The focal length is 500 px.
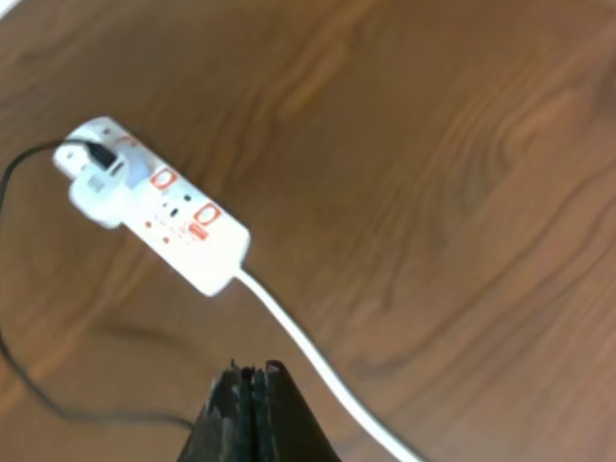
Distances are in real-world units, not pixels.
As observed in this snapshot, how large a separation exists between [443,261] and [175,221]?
0.23 metres

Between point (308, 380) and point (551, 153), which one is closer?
point (308, 380)

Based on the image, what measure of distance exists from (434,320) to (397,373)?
5.1cm

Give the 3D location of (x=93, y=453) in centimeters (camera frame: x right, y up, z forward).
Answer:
(-17.5, -18.3, 39.0)

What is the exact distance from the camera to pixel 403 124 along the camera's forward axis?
0.47 metres

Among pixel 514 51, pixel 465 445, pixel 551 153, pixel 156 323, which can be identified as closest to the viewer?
pixel 465 445

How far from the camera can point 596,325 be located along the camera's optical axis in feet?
1.36

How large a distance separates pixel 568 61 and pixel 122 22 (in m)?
0.44

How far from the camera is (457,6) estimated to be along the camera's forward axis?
50.6 cm

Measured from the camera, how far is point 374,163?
0.46 metres

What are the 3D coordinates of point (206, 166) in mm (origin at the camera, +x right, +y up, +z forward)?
(-97, 61, 465)

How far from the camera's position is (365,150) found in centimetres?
46.4

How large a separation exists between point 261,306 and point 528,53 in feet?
1.10

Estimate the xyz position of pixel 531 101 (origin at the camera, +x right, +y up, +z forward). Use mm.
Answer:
(196, 115, 473)

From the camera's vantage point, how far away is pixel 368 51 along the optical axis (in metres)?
0.49

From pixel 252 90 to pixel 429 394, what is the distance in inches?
12.36

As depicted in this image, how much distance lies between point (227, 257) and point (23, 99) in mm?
297

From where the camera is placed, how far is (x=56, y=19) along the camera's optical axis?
1.717 ft

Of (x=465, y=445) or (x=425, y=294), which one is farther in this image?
(x=425, y=294)

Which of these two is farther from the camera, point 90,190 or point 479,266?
point 479,266

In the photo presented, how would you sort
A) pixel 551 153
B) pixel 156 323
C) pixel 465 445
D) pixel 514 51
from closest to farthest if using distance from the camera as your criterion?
pixel 465 445 → pixel 156 323 → pixel 551 153 → pixel 514 51

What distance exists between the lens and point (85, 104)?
0.49 metres

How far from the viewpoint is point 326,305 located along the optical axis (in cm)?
42.3
